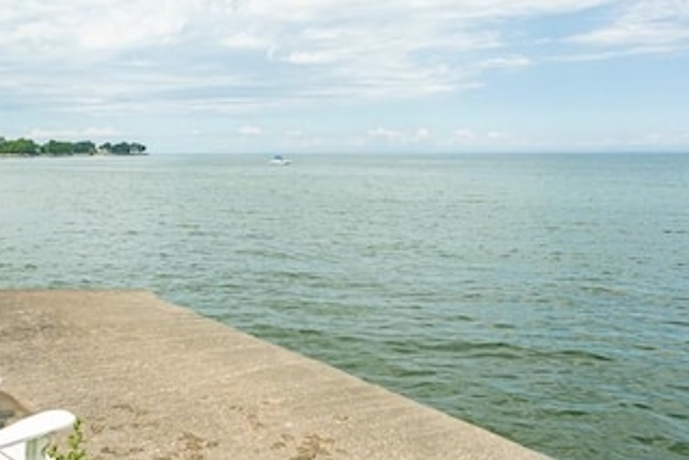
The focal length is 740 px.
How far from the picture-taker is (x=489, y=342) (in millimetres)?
11582

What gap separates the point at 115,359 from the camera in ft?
21.0

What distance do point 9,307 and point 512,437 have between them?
559cm

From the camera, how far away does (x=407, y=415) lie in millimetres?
5279

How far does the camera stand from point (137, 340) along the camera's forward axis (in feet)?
23.2

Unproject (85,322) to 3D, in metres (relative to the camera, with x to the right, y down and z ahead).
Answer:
(-2.73, 0.97, 7.74)

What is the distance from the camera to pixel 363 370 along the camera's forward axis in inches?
383

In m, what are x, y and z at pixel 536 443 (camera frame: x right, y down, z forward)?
(1.83, 2.05, 7.69)

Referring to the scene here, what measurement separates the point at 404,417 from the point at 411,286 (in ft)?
35.5

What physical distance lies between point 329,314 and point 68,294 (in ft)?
16.5

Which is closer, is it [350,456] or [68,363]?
[350,456]

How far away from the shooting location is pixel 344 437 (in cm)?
485

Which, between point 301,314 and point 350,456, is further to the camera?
point 301,314

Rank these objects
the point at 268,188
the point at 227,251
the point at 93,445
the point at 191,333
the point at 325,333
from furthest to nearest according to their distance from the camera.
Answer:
the point at 268,188, the point at 227,251, the point at 325,333, the point at 191,333, the point at 93,445

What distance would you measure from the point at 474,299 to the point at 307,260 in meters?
5.62

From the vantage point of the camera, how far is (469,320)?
1301 centimetres

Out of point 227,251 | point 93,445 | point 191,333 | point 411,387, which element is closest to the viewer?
point 93,445

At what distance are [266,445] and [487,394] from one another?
5.03m

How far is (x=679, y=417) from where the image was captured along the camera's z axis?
8.77 m

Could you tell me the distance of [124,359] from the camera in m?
6.40

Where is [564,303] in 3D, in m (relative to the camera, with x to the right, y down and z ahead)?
(4.16, 1.36, 14.90)

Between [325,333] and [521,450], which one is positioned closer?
[521,450]

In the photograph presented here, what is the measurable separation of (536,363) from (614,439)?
2.61m
